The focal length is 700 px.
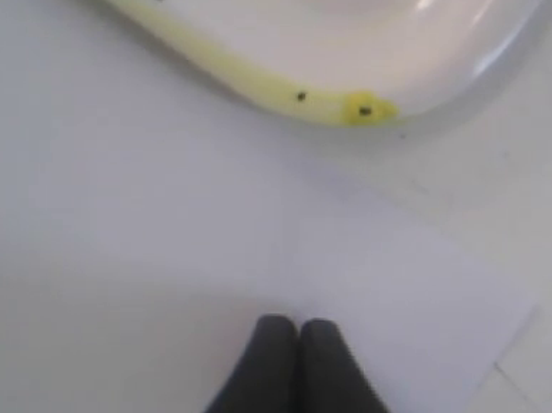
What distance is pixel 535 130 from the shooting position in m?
0.134

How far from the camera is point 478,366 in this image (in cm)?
13.4

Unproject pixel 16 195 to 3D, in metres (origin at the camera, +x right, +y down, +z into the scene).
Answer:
(-0.047, -0.002, 0.131)

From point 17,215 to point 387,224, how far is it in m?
0.068

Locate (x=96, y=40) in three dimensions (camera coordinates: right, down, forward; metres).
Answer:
(-0.033, -0.030, 0.131)

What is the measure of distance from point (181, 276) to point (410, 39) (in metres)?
0.060

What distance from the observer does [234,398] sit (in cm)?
9.0

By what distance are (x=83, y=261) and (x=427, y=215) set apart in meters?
0.065

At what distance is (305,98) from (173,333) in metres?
0.050

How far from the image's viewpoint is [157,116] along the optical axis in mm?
132

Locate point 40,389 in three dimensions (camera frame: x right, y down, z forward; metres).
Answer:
(-0.043, 0.034, 0.132)

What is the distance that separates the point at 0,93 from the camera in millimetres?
131

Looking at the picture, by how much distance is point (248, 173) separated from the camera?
0.132 meters

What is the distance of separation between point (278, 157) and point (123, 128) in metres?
0.029

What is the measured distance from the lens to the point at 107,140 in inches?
5.17

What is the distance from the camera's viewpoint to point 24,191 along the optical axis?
0.131 m

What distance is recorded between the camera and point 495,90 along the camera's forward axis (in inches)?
5.27

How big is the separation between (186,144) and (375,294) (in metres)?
0.046
